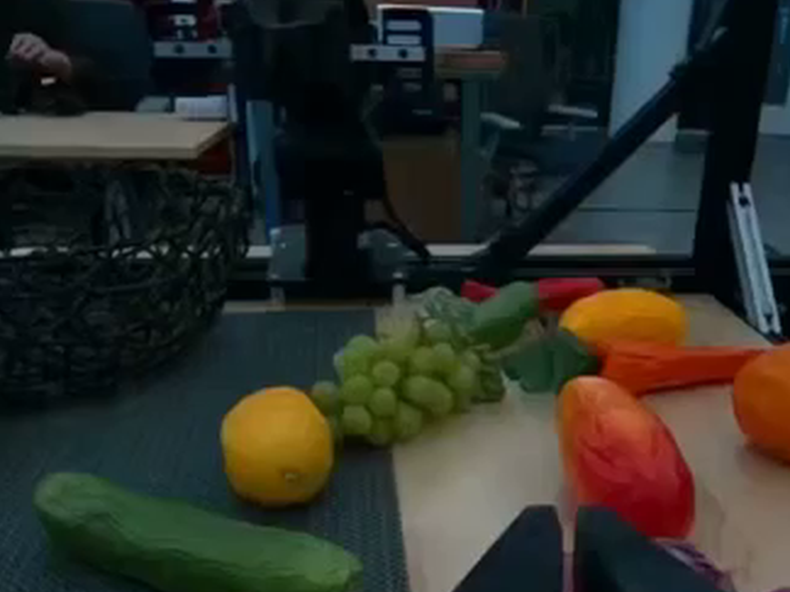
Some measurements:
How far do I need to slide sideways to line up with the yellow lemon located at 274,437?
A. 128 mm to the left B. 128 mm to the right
A
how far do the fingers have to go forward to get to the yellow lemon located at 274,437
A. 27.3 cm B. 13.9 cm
A
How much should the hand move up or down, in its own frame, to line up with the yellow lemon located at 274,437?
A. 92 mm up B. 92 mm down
B
